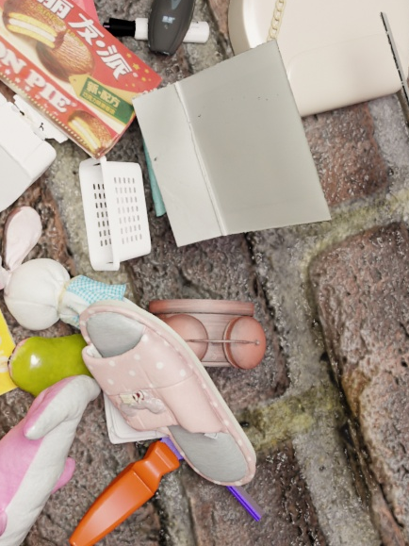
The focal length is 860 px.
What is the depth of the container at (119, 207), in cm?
98.4
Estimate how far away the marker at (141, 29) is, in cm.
102.7
